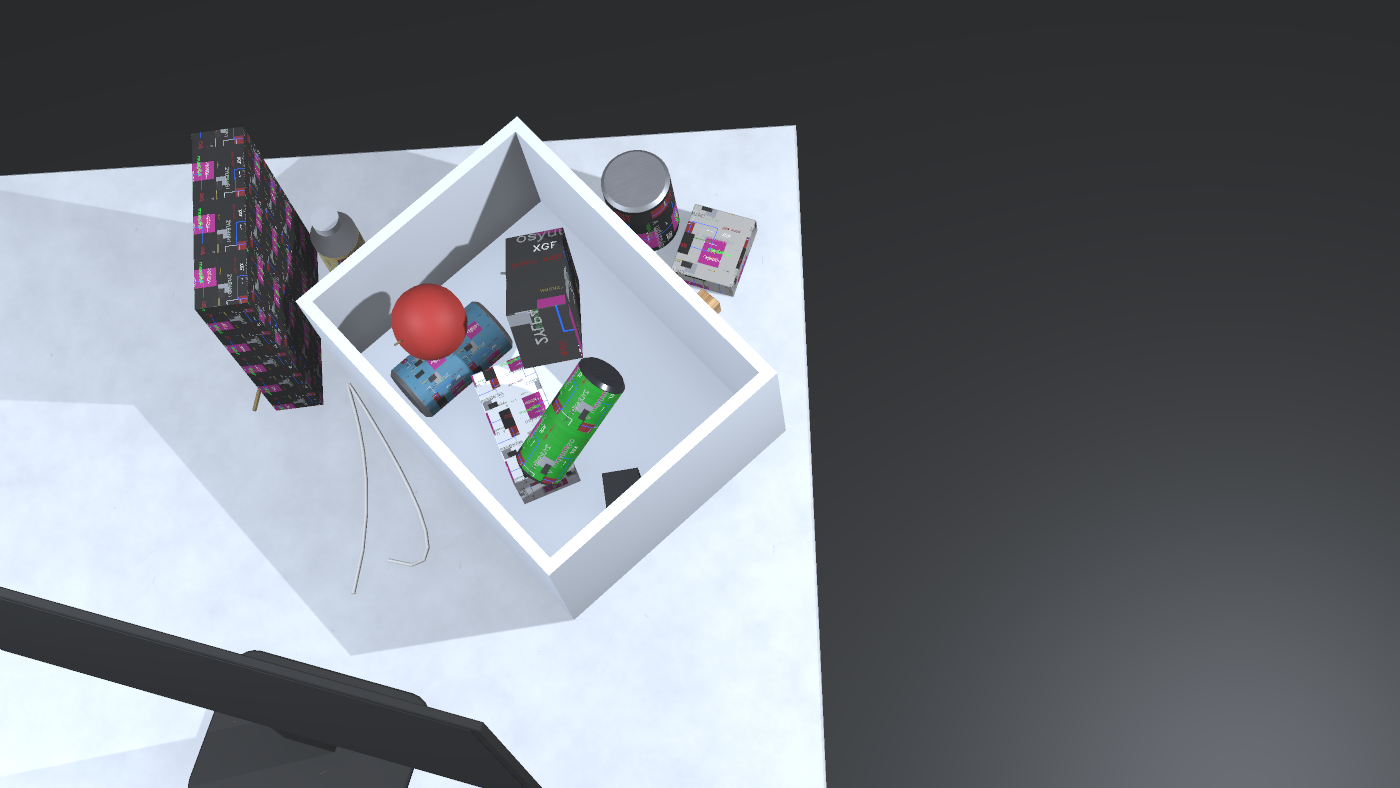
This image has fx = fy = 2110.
How much extra distance from the camera does the point at (1247,218) have compared with the box at pixel (516,418)?
78 centimeters
Measure the can at pixel (456,367) to the point at (518,159), straight line.
23 centimeters
How far is the can at pixel (456,367) from where the picture was taken?
223 centimeters
What's the depth to the point at (518,159)?
225 centimeters
Give me the range from the camera to the point at (551,132).
311 centimeters
Depth of the point at (488,214) from the viewer?
229 centimeters
What is the distance between the camera and the point at (611,552)?
211 centimeters
